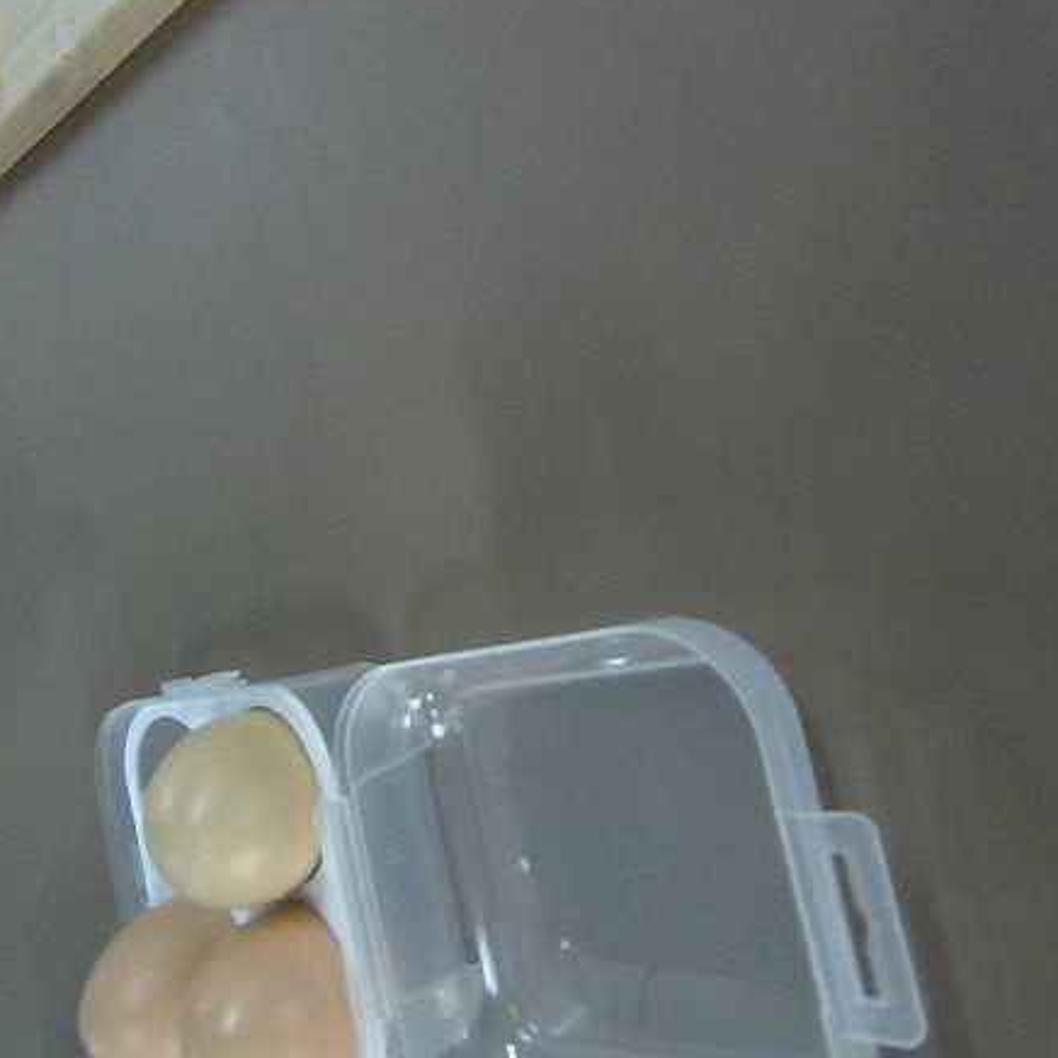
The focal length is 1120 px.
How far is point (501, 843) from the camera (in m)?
0.257
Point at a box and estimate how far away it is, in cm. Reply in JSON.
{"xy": [586, 857], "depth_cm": 24.2}
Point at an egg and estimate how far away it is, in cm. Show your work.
Position in the image: (231, 801)
Opposite edges: (205, 723), (260, 904)
Size in pixels = sqrt((260 - 205)^2 + (904 - 723)^2) = 189 px
Real size: about 4.2 cm
Depth = focal length * real size / size in pixels = 1120 * 4.2 / 189 = 24.9 cm
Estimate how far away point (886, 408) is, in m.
0.191
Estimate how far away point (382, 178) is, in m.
0.271
